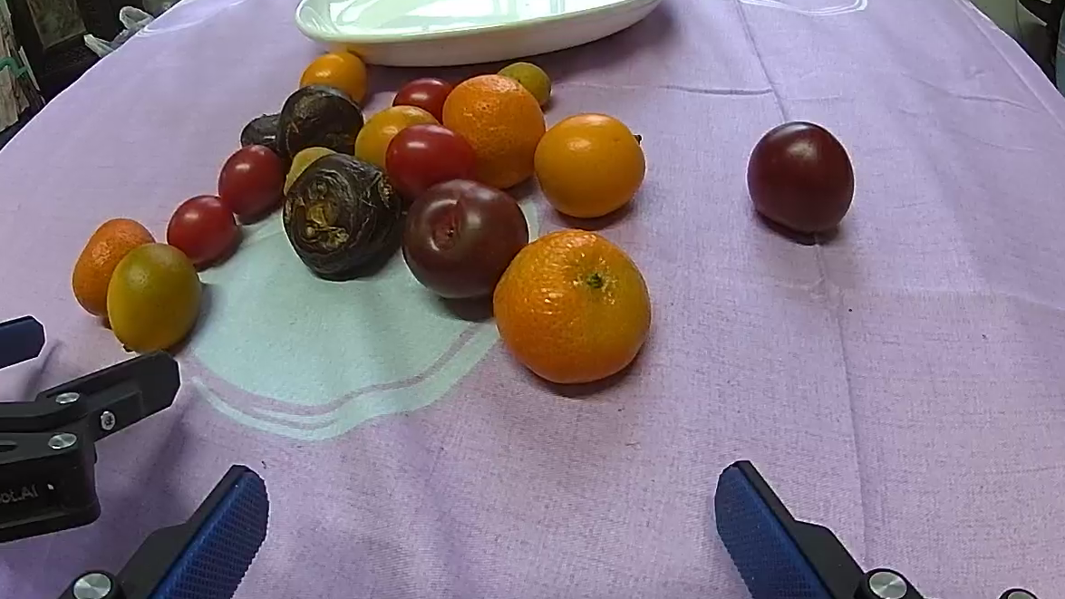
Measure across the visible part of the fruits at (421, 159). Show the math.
True size ≈ 2.9 cm
Endpoints: (386, 171), (467, 144)
Size in pixels = √((467 − 386)² + (171 − 144)²) = 85 px
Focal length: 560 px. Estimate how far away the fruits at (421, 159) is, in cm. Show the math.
Depth = focal length × true size ÷ size in pixels = 560 × 2.9 ÷ 85 = 19.1 cm
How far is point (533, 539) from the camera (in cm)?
13.0
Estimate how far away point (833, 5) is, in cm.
30.8
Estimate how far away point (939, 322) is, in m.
0.15
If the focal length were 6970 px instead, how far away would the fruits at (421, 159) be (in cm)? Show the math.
Depth = focal length × true size ÷ size in pixels = 6970 × 2.9 ÷ 85 = 237.8 cm
